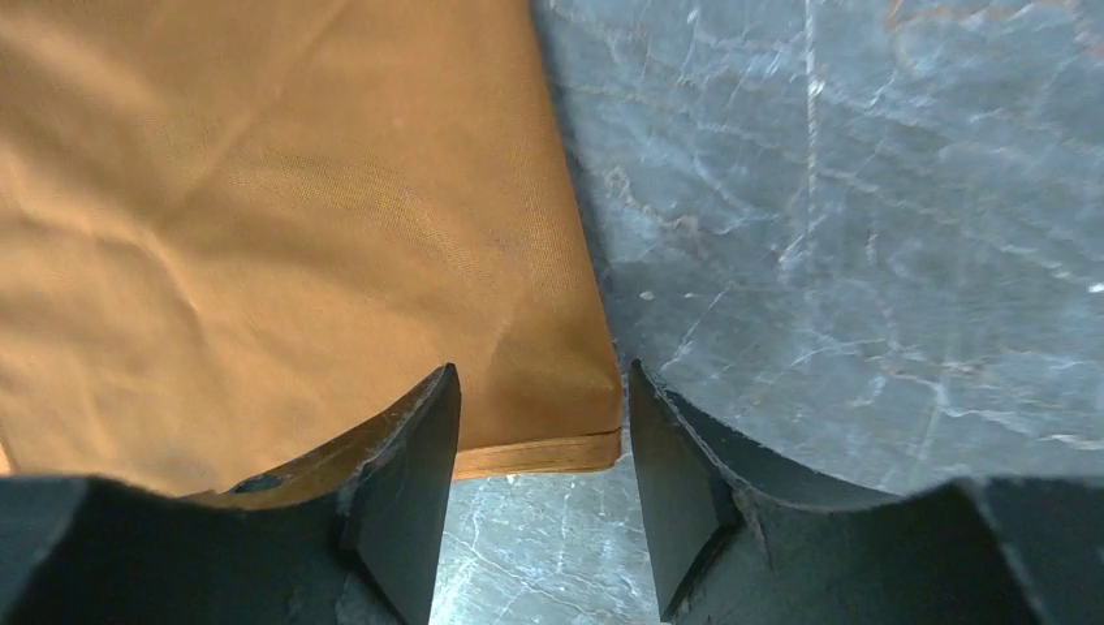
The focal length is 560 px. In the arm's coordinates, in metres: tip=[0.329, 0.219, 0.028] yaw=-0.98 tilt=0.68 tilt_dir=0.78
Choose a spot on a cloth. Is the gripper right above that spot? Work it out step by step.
Cloth: pixel (293, 231)
Spot straight below the gripper: (553, 357)
Error right in the picture ≈ -0.083 m
Error up in the picture ≈ 0.036 m
Picture right, in the arm's axes = (cos(yaw), sin(yaw)) = (cos(-0.98), sin(-0.98)) = (0.557, -0.830)
Picture up, in the arm's axes = (-sin(yaw), cos(yaw)) = (0.830, 0.557)
Move = error right × picture right + error up × picture up = -0.083 × (0.557, -0.830) + 0.036 × (0.830, 0.557) = (-0.016, 0.089) m
Target = tip + move = (0.329, 0.219) + (-0.016, 0.089) = (0.313, 0.308) m
Length of the move = √((-0.016)² + 0.089²) = 0.090 m
Lined up (within 0.02 m)? 0.090 ≥ 0.02, so no
